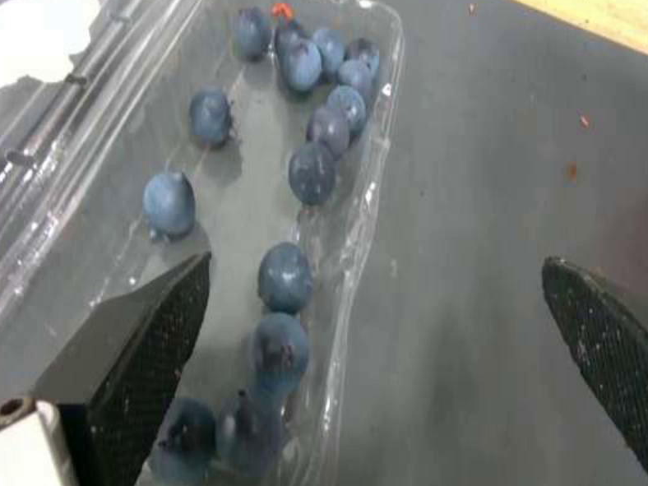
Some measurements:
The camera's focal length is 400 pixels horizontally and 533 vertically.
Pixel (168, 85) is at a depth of 0.206 meters.
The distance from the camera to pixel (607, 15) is 0.299 meters.
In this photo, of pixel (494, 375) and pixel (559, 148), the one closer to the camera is pixel (494, 375).
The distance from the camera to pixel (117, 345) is 0.082 meters.
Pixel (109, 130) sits 0.188 meters from the camera.
